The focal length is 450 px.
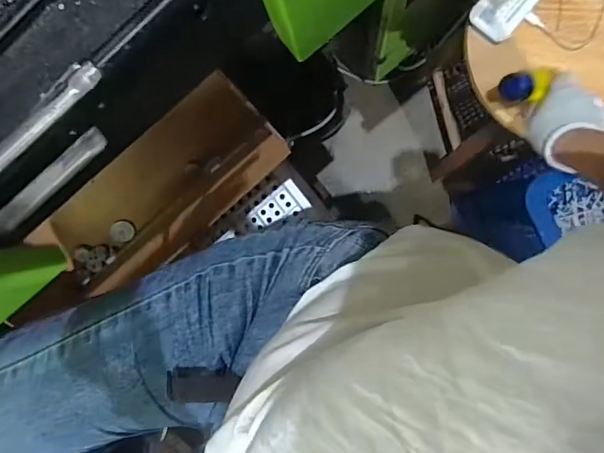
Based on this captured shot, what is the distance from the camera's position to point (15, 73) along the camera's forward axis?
37.8cm

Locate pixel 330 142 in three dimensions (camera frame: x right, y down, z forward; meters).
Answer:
(0.072, -0.212, 1.146)

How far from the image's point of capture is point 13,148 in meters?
0.301

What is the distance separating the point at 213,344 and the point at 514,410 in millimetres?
292

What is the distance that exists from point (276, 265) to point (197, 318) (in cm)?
8.3

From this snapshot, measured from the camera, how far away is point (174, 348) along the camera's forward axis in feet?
1.245

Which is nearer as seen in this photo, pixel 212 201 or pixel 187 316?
pixel 187 316

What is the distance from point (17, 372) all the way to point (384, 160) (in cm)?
92.7

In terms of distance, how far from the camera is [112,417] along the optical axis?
15.67 inches

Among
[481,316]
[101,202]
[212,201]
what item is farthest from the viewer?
[101,202]

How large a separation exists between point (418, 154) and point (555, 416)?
1051 millimetres

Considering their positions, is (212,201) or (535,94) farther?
(212,201)

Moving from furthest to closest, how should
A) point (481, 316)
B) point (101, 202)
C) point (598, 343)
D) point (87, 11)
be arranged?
point (101, 202) > point (87, 11) > point (481, 316) > point (598, 343)

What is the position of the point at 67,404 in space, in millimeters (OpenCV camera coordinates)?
(-205, 155, 383)

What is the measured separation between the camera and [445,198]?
43.58 inches

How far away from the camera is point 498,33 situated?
62.1 cm

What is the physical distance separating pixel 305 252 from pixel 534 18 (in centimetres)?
49.3

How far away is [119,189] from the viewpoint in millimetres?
866

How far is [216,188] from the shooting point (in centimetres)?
73.5

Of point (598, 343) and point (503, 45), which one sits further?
point (503, 45)

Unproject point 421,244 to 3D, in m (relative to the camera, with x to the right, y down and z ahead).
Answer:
(0.089, 0.014, 0.339)

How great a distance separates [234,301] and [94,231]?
1.908 feet

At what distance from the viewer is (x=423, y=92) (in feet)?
3.616
